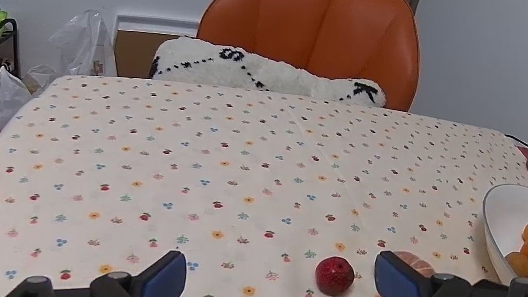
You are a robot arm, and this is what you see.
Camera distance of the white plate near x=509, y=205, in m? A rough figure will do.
It's roughly 0.32 m from the lens.
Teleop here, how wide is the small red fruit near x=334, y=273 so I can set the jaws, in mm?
That'd be about 24 mm.
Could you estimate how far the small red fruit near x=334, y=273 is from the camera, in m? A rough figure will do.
0.22 m from the camera.
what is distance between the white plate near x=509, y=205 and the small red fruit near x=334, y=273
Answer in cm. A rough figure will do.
Close to 22 cm.
